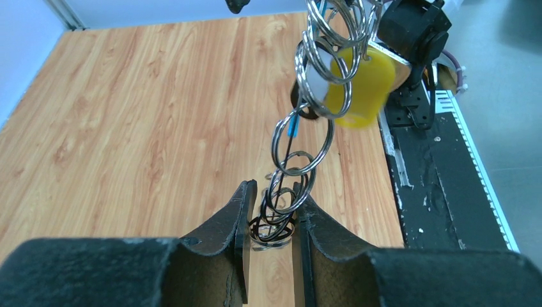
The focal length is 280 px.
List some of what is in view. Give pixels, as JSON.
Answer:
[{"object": "yellow tag", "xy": [361, 84]}]

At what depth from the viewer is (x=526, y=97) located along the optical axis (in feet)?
1.477

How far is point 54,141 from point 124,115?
0.133 m

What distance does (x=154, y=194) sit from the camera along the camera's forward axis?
0.426 metres

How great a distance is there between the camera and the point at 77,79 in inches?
23.08

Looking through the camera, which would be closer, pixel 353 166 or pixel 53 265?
pixel 53 265

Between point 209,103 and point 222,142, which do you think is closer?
point 222,142

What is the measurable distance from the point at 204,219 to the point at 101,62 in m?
0.461

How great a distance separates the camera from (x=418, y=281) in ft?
0.100

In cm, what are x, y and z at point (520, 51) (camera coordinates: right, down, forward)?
(45.2, -19.3, 50.5)

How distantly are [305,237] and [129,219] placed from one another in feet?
1.310

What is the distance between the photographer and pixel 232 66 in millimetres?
558

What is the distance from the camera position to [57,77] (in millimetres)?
596

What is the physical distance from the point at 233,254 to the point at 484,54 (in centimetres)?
63.0

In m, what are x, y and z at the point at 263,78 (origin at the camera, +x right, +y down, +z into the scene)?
(-0.025, -0.150, 0.533)

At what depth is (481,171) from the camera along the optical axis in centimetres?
39.0

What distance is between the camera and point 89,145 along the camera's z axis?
1.604 ft

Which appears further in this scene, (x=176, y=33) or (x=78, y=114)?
(x=176, y=33)
